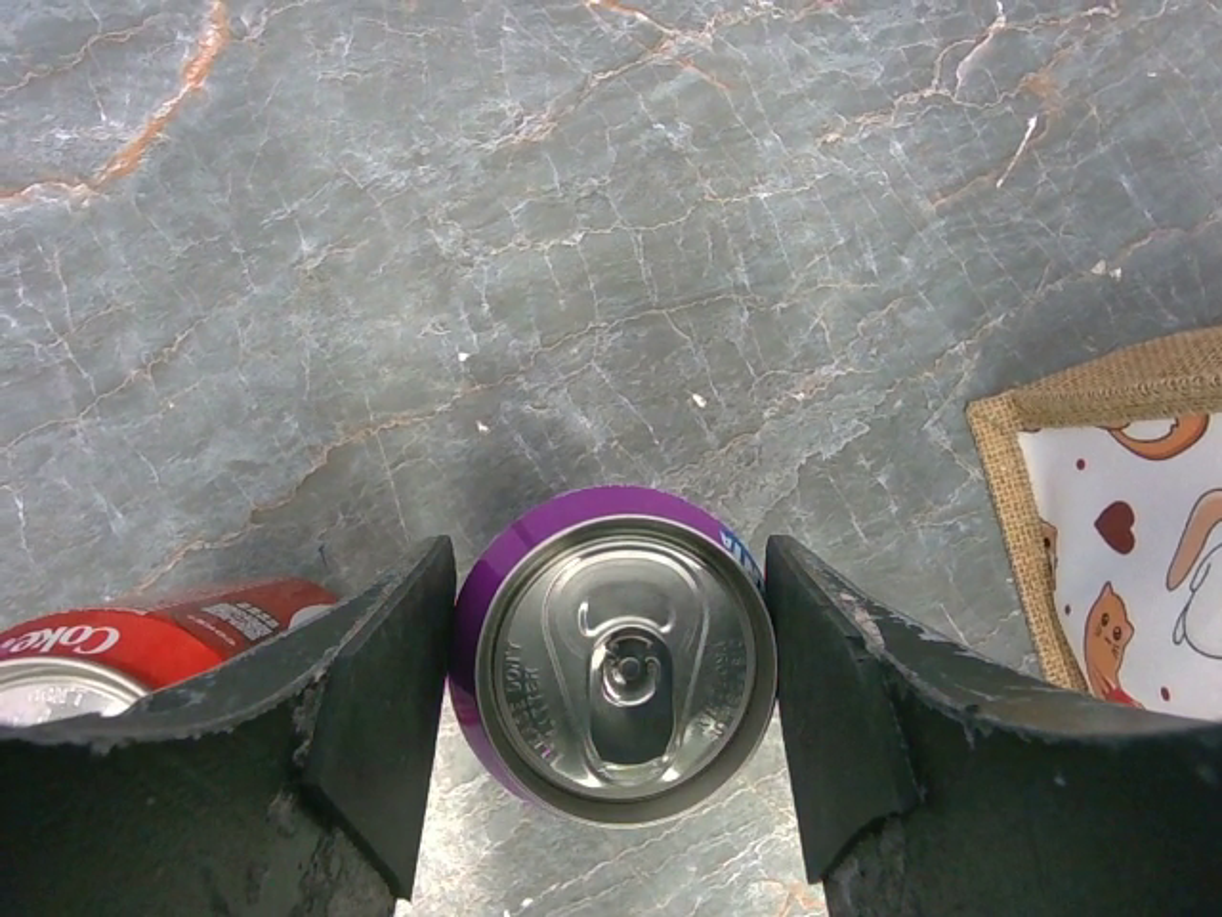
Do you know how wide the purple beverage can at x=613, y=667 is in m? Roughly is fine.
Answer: 0.06
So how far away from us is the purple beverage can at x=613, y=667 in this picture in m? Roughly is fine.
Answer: 0.13
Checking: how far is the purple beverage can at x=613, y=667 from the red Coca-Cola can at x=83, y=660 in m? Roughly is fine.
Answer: 0.09
